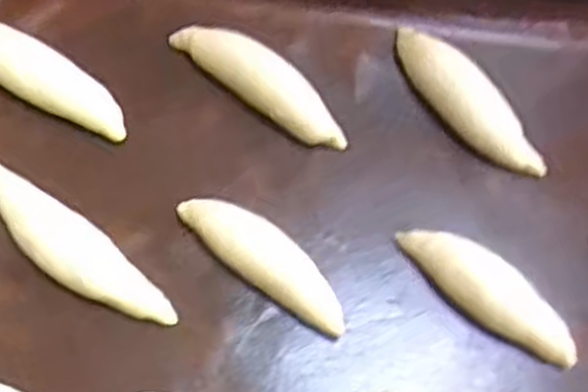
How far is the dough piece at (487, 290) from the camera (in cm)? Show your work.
Edge pixels: (401, 232), (576, 362)
True span ≈ 14.1 cm
Apparent span = √((576 - 401)² + (362 - 232)²) = 218 px
Focal length ≈ 810 px
Distance from the camera = focal length × true span / apparent span = 810 × 14.1 / 218 = 52.4 cm
